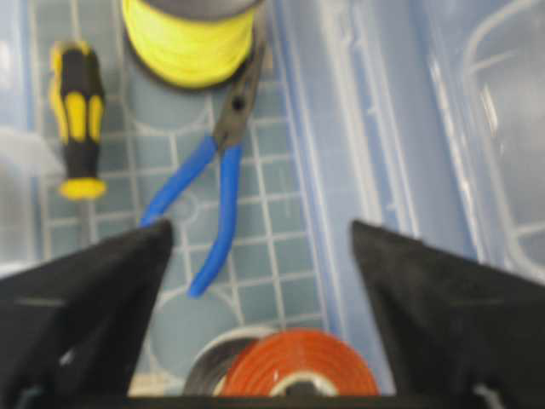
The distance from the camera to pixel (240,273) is 36.0cm.
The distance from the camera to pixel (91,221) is 34.9cm.
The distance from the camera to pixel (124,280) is 11.8cm.
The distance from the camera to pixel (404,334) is 12.4cm.
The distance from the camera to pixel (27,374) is 7.9cm.
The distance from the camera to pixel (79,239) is 34.7cm.
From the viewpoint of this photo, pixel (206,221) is 36.1cm away.
